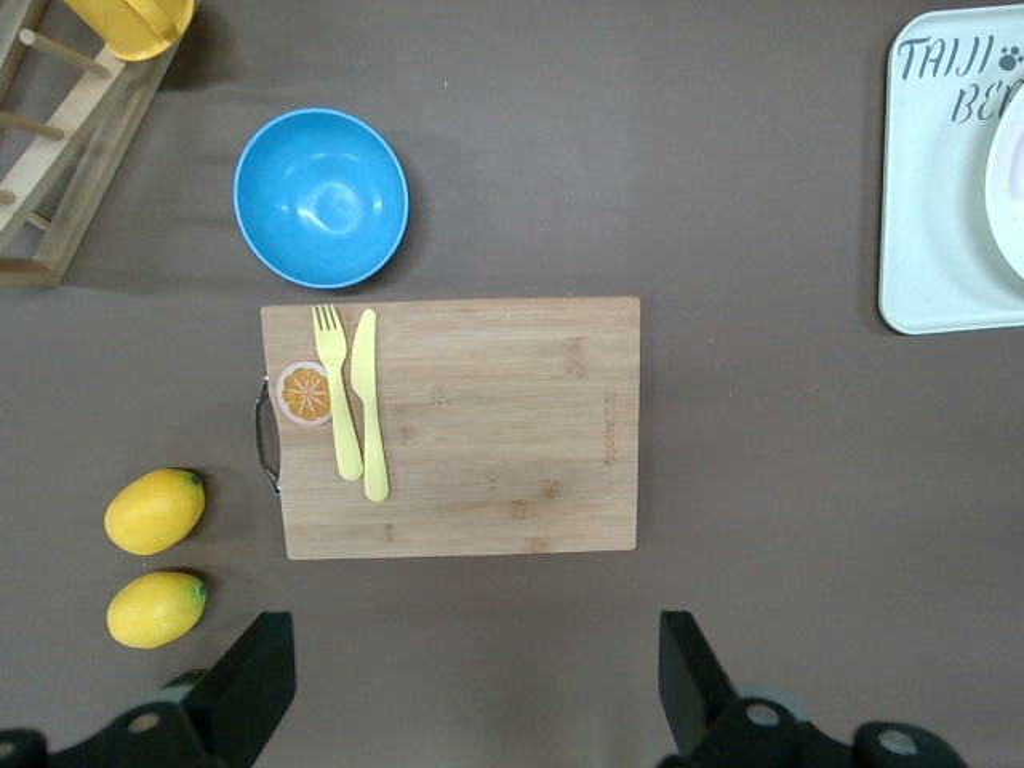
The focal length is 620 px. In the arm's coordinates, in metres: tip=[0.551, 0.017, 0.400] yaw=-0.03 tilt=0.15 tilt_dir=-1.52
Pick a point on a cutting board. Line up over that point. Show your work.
Cutting board: pixel (509, 396)
Spot straight below the gripper: (500, 358)
Error right in the picture: about 0.008 m
Error up in the picture: about -0.034 m
Picture right, in the arm's axes = (cos(yaw), sin(yaw)) = (cos(-0.03), sin(-0.03)) = (1.000, -0.030)
Picture up, in the arm's axes = (-sin(yaw), cos(yaw)) = (0.030, 1.000)
Move = error right * picture right + error up * picture up = 0.008 * (1.000, -0.030) + (-0.034) * (0.030, 1.000) = (0.007, -0.034) m
New position = tip + move = (0.551, 0.017) + (0.007, -0.034) = (0.558, -0.017) m
Length of the move = sqrt(0.007^2 + (-0.034)^2) = 0.035 m
Lined up before moving (within 0.02 m)? 0.035 >= 0.02, so no
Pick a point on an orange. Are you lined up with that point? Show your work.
Orange: pixel (304, 399)
Spot straight below the gripper: (500, 358)
Error right in the picture: about -0.172 m
Error up in the picture: about -0.032 m
Picture right, in the arm's axes = (cos(yaw), sin(yaw)) = (cos(-0.03), sin(-0.03)) = (1.000, -0.030)
Picture up, in the arm's axes = (-sin(yaw), cos(yaw)) = (0.030, 1.000)
Move = error right * picture right + error up * picture up = -0.172 * (1.000, -0.030) + (-0.032) * (0.030, 1.000) = (-0.173, -0.027) m
New position = tip + move = (0.551, 0.017) + (-0.173, -0.027) = (0.378, -0.010) m
Length of the move = sqrt((-0.173)^2 + (-0.027)^2) = 0.175 m
Lined up (within 0.02 m)? 0.175 >= 0.02, so no
